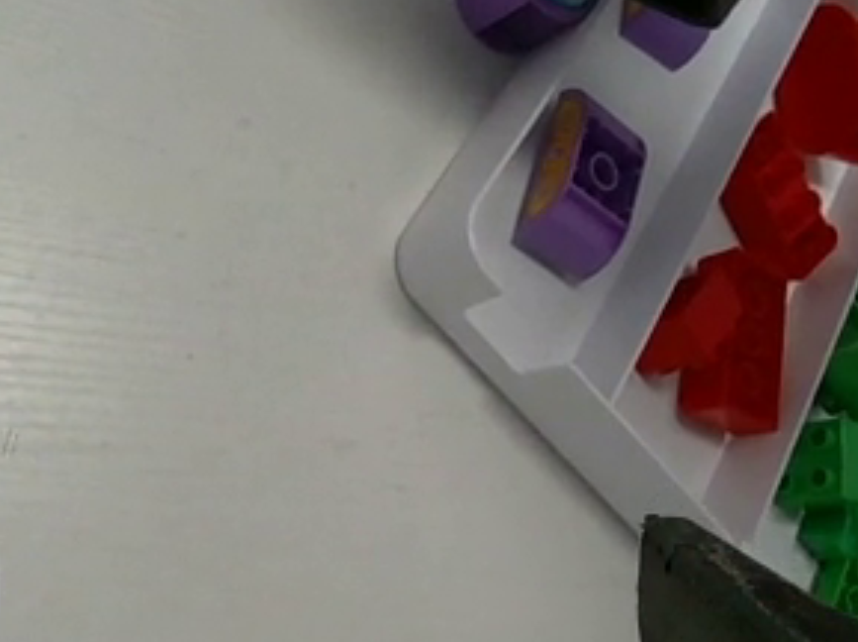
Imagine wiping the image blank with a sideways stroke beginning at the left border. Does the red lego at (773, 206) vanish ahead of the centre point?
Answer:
No.
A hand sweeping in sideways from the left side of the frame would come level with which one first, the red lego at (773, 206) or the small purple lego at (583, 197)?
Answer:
The small purple lego.
